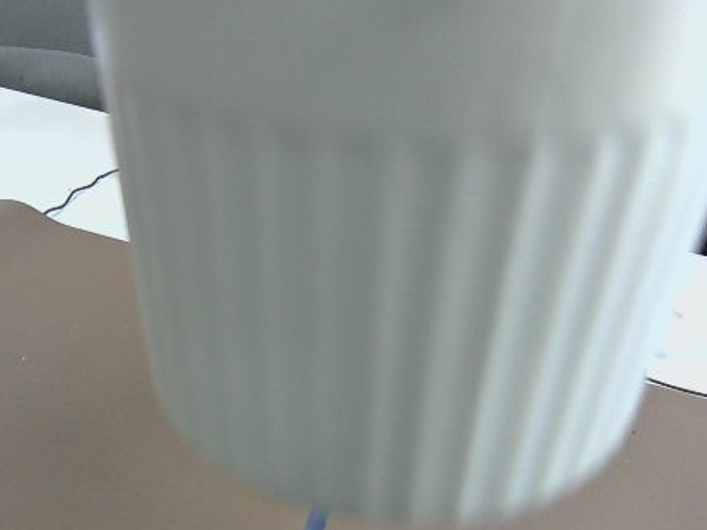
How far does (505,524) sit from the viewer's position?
0.42 metres

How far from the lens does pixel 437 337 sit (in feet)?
0.53

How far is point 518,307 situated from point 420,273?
2.4 cm

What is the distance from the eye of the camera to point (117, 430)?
427mm

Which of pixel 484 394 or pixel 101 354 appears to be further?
pixel 101 354

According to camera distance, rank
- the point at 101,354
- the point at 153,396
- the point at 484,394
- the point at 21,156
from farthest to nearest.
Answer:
the point at 21,156, the point at 101,354, the point at 153,396, the point at 484,394

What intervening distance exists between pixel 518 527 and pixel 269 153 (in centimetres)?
34.3

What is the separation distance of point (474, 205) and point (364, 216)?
0.070ft

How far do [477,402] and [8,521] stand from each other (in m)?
0.28

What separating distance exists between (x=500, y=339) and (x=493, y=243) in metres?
0.03

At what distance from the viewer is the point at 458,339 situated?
16.4 centimetres

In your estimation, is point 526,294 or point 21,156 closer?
point 526,294

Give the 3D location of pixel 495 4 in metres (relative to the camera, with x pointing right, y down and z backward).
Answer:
(0.024, -0.044, -0.130)

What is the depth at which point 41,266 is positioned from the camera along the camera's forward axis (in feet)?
1.92

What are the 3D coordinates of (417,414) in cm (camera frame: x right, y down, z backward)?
(1.5, 3.4, -17.3)

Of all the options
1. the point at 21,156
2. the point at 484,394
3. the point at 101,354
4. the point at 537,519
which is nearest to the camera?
the point at 484,394

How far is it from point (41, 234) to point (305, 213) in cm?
55.1

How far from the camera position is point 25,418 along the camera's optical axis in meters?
0.42

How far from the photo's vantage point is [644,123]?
0.15 metres

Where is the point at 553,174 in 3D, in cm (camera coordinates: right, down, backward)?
(3.8, -1.7, -14.7)

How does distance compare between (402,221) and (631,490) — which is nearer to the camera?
(402,221)

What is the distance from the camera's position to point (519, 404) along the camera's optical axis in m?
0.18

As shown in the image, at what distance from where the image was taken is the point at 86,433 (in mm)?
419
